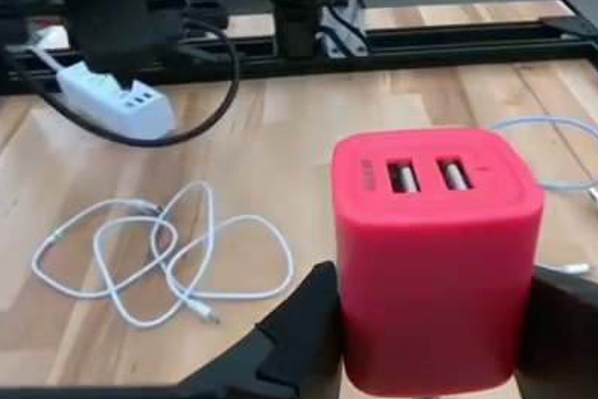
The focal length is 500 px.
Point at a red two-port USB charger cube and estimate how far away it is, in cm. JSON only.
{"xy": [437, 265], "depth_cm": 7.6}
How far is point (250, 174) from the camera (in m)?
0.469
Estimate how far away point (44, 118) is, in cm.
54.3
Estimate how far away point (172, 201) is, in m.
0.442
